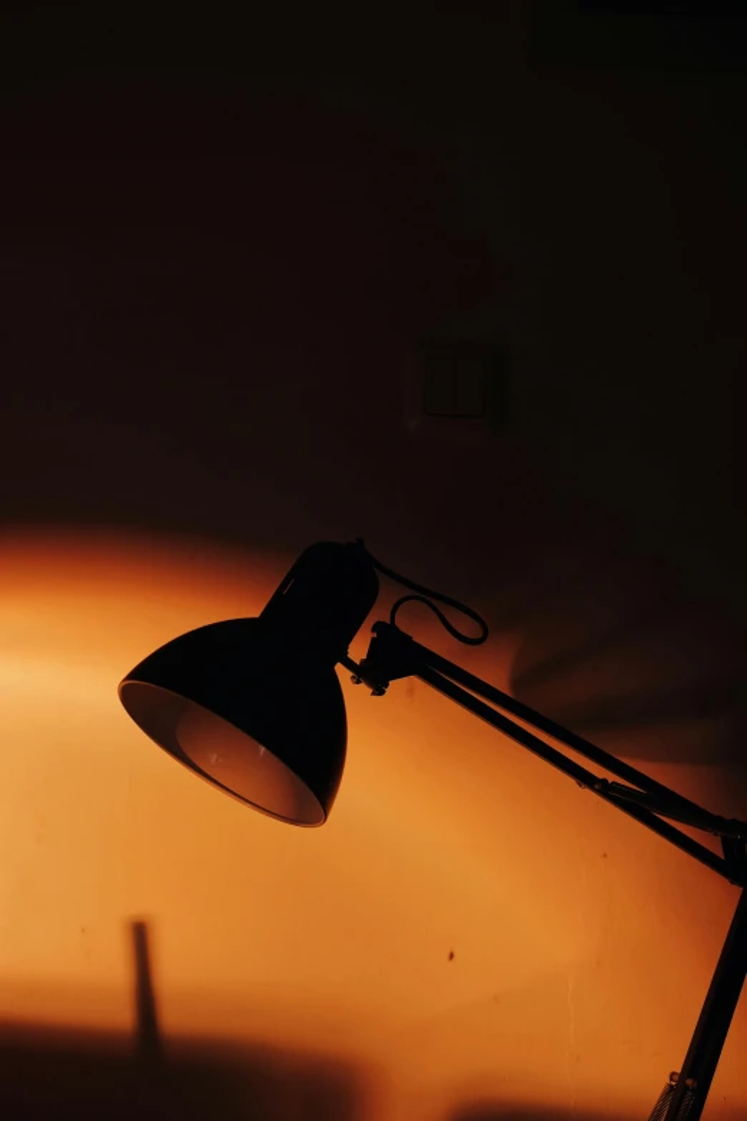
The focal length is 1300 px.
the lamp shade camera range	34.9 in
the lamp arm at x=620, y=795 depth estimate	37.2 in
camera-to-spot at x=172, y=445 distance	47.2 in
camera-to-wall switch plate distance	45.7 in
